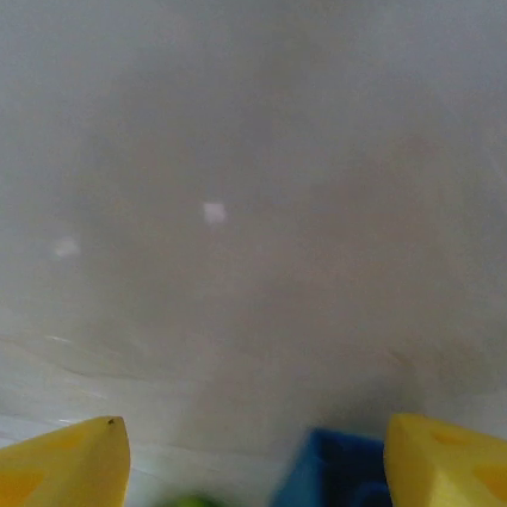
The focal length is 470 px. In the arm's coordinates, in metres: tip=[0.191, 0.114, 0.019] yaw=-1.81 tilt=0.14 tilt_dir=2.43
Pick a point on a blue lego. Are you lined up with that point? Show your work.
Blue lego: at (331, 502)
Where the gripper would land: (257, 398)
Offset right in the image ≈ 0.015 m
Offset up in the image ≈ -0.010 m
Image right, in the arm's axes = (cos(yaw), sin(yaw)) = (cos(-1.81), sin(-1.81)) = (-0.237, -0.972)
Image up, in the arm's axes = (-sin(yaw), cos(yaw)) = (0.972, -0.237)
Move = offset right * image right + offset up * image up = 0.015 * (-0.237, -0.972) + (-0.010) * (0.972, -0.237) = (-0.013, -0.012) m
Target = tip + move = (0.191, 0.114) + (-0.013, -0.012) = (0.178, 0.102) m
Distance to move = sqrt((-0.013)^2 + (-0.012)^2) = 0.018 m
Lined up (within 0.02 m)? 0.018 < 0.02, so yes
